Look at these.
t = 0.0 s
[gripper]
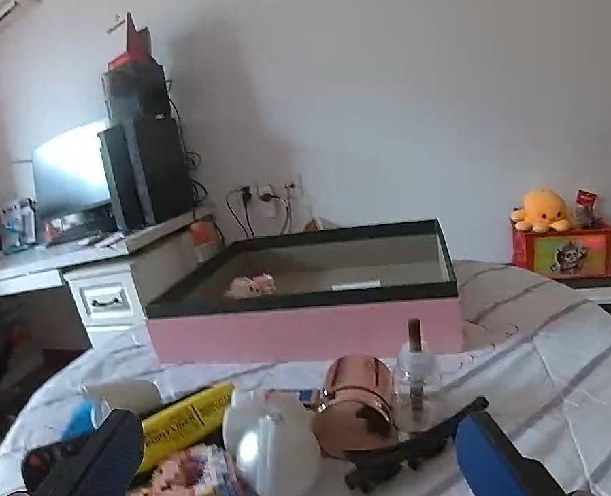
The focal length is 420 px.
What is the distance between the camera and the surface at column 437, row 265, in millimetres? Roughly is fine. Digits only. 502
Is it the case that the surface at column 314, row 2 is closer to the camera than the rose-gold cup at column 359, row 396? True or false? false
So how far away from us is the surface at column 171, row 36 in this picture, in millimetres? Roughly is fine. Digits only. 1480
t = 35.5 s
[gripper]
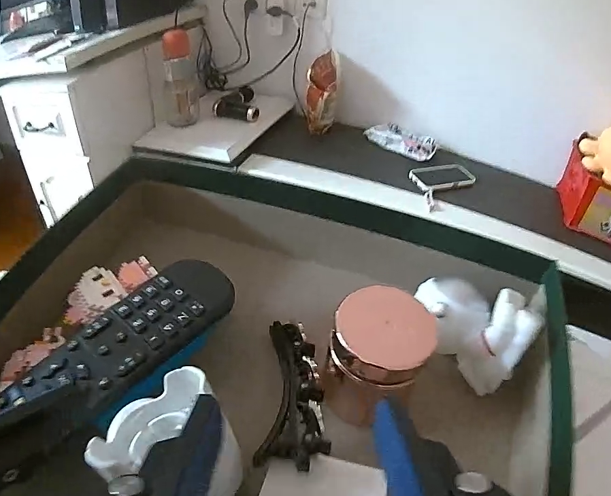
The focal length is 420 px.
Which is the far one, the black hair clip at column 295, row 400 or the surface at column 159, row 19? surface at column 159, row 19
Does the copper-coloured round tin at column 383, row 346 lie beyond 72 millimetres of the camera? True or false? true
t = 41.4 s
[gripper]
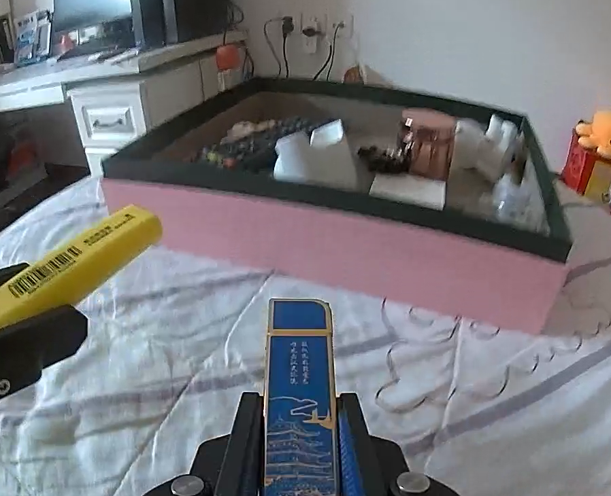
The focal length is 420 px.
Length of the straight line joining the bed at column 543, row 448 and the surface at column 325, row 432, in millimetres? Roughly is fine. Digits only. 110
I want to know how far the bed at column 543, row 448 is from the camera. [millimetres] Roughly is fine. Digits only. 141
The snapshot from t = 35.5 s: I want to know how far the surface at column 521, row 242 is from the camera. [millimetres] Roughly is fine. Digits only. 827
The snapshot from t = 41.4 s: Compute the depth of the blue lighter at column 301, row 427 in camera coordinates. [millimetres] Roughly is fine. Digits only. 99
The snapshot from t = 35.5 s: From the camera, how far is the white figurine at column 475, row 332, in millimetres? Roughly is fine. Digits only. 188
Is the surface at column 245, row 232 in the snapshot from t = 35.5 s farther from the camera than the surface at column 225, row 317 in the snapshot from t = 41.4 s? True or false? true
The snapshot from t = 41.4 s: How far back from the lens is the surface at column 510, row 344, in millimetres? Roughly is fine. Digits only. 191
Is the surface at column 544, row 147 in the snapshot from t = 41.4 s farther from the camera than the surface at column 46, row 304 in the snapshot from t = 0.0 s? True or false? false
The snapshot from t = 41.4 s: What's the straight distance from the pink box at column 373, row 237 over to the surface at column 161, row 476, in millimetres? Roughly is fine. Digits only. 145
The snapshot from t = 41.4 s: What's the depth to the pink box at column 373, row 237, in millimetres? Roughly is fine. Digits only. 205
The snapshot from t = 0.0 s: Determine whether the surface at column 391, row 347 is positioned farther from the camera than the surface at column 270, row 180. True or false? false
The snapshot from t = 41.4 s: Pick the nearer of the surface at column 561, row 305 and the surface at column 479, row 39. surface at column 561, row 305
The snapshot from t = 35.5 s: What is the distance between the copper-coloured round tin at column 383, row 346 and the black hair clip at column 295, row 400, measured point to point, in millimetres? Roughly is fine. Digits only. 44
